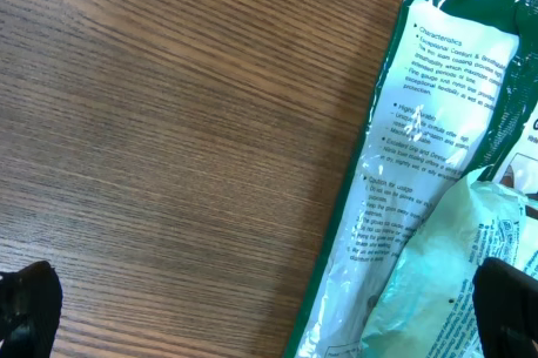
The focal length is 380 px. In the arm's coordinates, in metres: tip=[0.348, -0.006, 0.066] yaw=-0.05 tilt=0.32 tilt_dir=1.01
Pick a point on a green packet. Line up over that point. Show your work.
Green packet: at (500, 0)
Going straight down, the gripper lands at: (245, 191)
Offset right in the image ≈ 0.108 m
Offset up in the image ≈ 0.084 m
Image right, in the arm's axes = (cos(yaw), sin(yaw)) = (cos(-0.05), sin(-0.05)) = (0.999, -0.050)
Image up, in the arm's axes = (-sin(yaw), cos(yaw)) = (0.050, 0.999)
Move = offset right × image right + offset up × image up = 0.108 × (0.999, -0.050) + 0.084 × (0.050, 0.999) = (0.112, 0.079) m
New position = tip + move = (0.348, -0.006) + (0.112, 0.079) = (0.460, 0.073) m
Distance to move = √(0.112² + 0.079²) = 0.137 m
Lined up before the move (within 0.02 m)? 0.137 ≥ 0.02, so no
